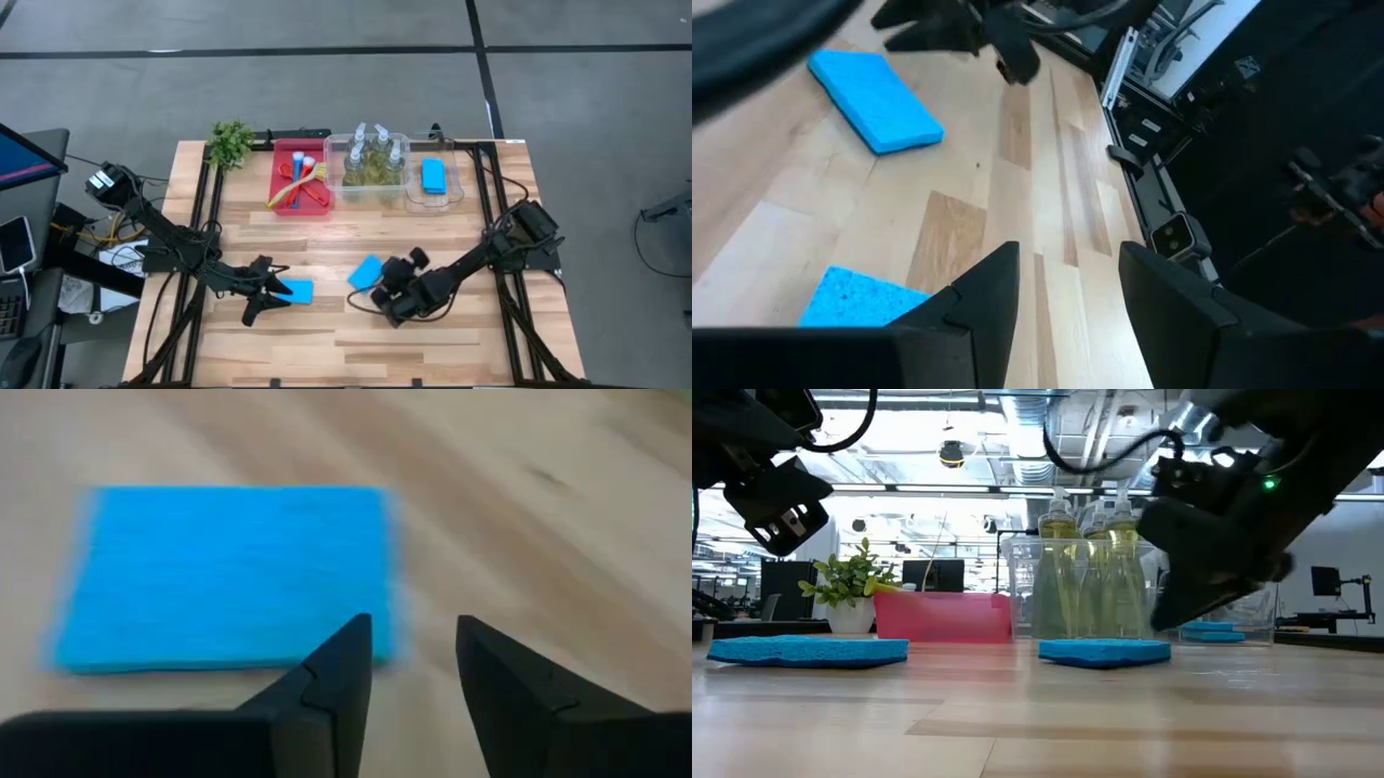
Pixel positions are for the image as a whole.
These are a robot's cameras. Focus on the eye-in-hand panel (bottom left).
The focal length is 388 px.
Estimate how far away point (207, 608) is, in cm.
12.6
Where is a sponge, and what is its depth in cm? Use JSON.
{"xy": [226, 576], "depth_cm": 13.3}
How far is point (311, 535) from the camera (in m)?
0.144
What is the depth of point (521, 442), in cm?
18.6
